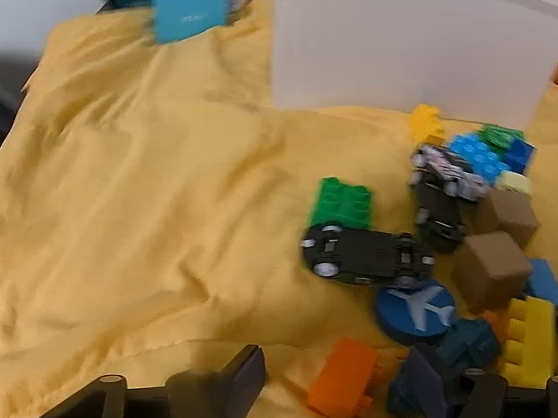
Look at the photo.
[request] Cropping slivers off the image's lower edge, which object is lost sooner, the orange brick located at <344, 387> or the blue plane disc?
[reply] The orange brick.
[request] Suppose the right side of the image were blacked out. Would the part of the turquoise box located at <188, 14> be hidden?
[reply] No.
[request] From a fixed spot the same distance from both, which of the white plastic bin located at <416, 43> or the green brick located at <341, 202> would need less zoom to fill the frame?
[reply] The white plastic bin.
